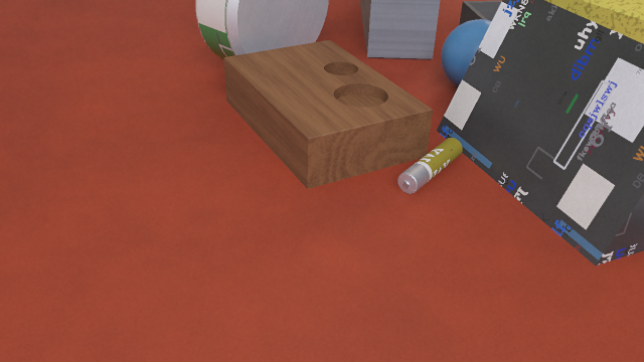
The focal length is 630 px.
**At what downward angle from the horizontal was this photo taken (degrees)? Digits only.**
33

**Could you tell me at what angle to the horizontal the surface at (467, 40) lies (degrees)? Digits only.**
48

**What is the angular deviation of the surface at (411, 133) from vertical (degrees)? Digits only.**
0

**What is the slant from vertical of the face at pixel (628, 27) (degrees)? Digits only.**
0

